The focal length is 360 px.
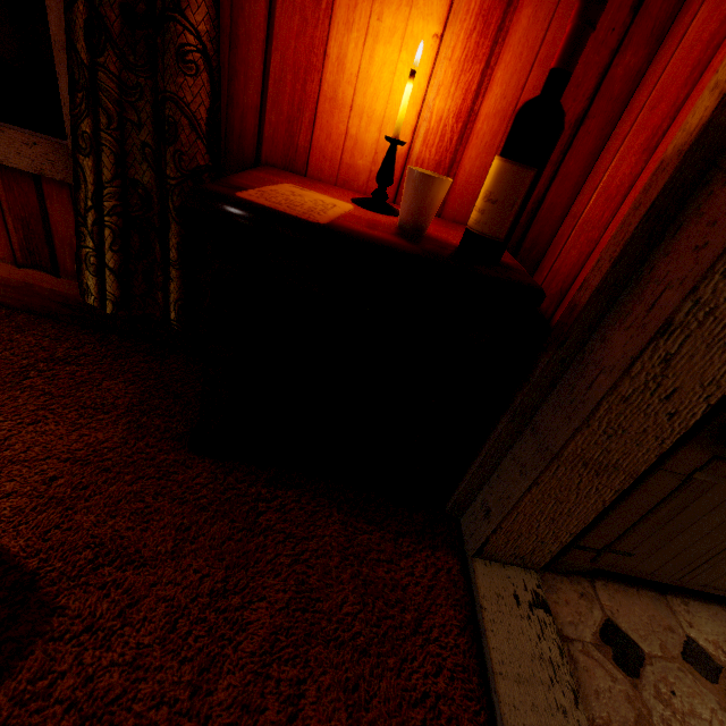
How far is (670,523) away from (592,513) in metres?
0.24

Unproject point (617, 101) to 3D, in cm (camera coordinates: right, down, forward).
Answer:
(72, -74, 103)

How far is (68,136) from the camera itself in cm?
114

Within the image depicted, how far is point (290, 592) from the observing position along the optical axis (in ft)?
3.06

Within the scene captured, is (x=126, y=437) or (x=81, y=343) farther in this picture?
(x=81, y=343)

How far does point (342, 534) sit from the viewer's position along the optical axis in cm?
110

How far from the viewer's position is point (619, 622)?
1105 mm

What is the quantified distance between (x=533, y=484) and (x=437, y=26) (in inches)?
48.4

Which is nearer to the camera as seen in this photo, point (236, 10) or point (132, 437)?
point (236, 10)

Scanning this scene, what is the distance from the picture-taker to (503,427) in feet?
3.35

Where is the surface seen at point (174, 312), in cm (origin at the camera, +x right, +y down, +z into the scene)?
(-68, -18, 130)

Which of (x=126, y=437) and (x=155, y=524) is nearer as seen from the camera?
(x=155, y=524)

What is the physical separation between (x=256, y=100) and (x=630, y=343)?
3.87 feet

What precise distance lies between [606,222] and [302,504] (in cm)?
120

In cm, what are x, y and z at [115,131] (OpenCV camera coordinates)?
(-68, -64, 100)

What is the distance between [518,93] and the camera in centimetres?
103

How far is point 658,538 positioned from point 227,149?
1745 millimetres

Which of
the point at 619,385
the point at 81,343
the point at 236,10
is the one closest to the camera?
the point at 619,385

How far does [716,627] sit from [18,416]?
2.32 meters

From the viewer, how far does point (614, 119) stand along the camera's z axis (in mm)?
1052

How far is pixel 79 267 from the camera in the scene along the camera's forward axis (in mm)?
1251

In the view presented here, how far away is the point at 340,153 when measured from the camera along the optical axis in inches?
44.9

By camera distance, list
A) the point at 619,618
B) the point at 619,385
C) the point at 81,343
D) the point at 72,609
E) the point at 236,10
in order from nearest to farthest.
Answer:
the point at 619,385 < the point at 72,609 < the point at 236,10 < the point at 619,618 < the point at 81,343
